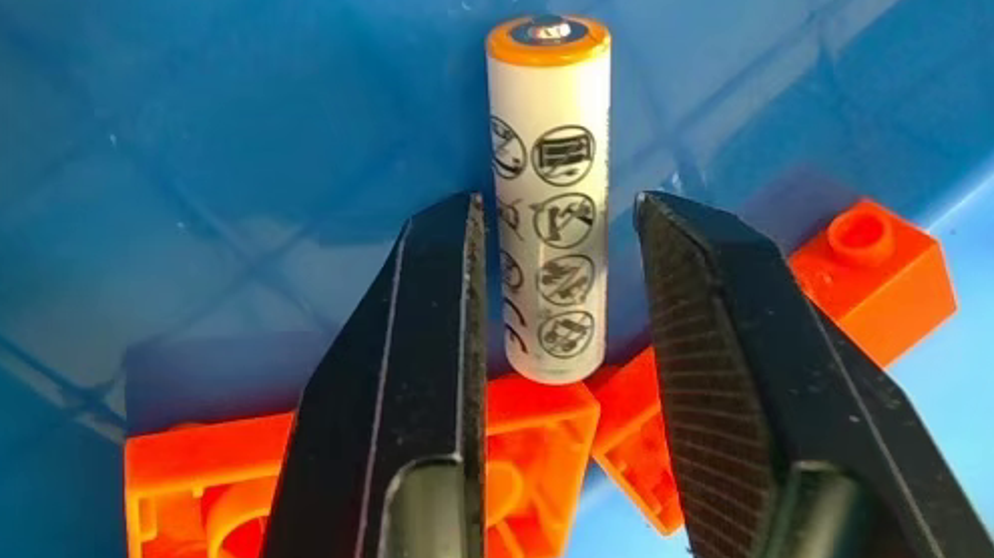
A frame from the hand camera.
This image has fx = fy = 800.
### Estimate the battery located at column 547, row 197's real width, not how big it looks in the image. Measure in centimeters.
Approx. 1.3 centimeters

